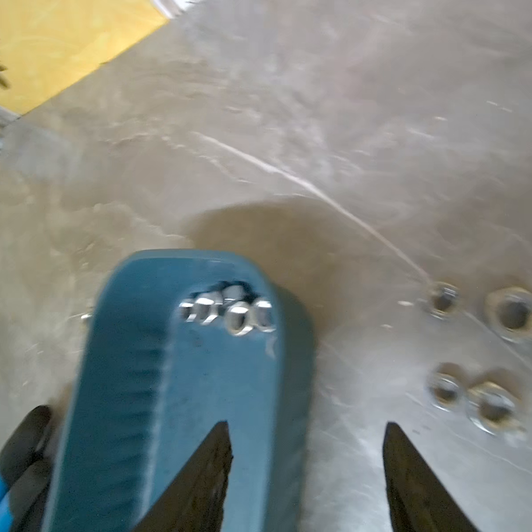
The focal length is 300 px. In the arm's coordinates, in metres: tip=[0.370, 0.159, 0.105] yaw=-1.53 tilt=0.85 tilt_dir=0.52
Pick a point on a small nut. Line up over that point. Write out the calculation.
Small nut: pixel (494, 405)
Going straight down, the gripper lands at: (374, 400)
Error right in the image ≈ 0.061 m
Error up in the image ≈ 0.002 m
Image right, in the arm's axes = (cos(yaw), sin(yaw)) = (cos(-1.53), sin(-1.53)) = (0.041, -0.999)
Image up, in the arm's axes = (-sin(yaw), cos(yaw)) = (0.999, 0.041)
Move = error right · image right + error up · image up = 0.061 · (0.041, -0.999) + 0.002 · (0.999, 0.041) = (0.004, -0.061) m
New position = tip + move = (0.370, 0.159) + (0.004, -0.061) = (0.374, 0.098) m
Distance to move = √(0.004² + (-0.061)²) = 0.061 m
Lined up already (within 0.02 m)? 0.061 ≥ 0.02, so no
